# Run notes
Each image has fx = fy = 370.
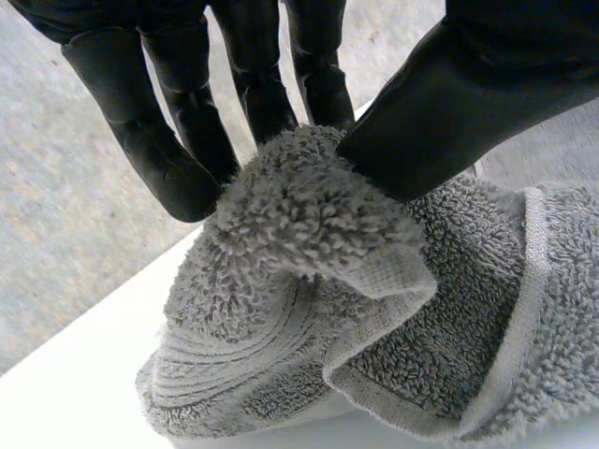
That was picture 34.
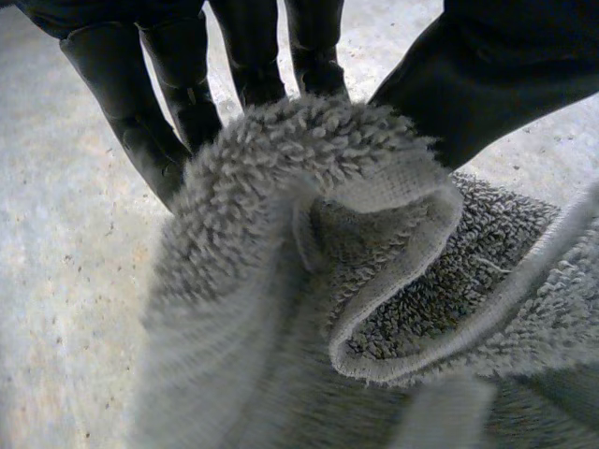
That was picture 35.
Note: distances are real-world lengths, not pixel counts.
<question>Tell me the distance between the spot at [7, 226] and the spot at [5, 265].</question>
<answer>About 3.4 inches apart.</answer>
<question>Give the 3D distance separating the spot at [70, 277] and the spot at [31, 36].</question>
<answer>Looks like 32.9 inches.</answer>
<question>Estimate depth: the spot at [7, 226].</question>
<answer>Roughly 26.6 inches.</answer>
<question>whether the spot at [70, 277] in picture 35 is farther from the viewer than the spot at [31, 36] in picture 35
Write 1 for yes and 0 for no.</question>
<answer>0</answer>
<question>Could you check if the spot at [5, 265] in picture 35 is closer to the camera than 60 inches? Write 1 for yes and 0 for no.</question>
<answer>1</answer>
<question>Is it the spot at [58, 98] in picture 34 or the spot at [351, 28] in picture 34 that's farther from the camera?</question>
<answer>Looks like the spot at [351, 28] in picture 34.</answer>
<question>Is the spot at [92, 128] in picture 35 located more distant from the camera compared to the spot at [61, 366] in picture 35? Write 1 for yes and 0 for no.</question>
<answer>1</answer>
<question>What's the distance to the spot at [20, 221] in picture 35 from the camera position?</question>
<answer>Looks like 26.7 inches.</answer>
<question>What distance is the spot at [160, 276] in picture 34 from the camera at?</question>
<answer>Roughly 21.9 inches from the viewpoint.</answer>
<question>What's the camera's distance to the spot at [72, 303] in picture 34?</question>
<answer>It's roughly 22.2 inches from the lens.</answer>
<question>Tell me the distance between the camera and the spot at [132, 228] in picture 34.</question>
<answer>Approximately 23.4 inches.</answer>
